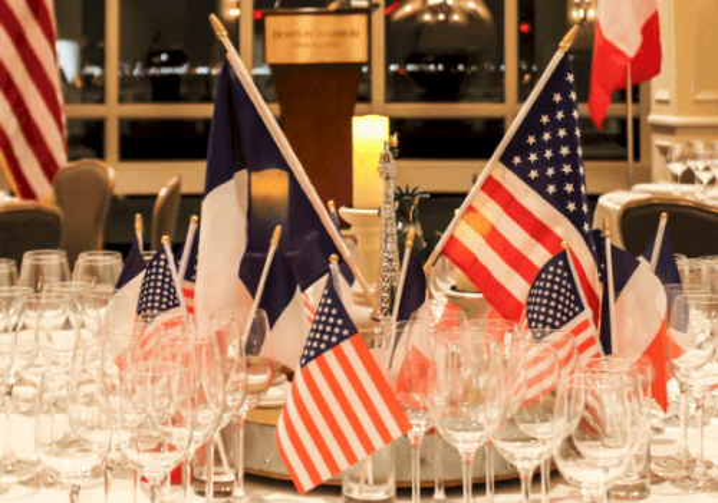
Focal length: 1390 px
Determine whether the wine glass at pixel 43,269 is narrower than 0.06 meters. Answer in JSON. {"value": false}
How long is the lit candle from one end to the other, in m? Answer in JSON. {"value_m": 0.16}
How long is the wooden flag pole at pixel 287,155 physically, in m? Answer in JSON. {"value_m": 0.51}
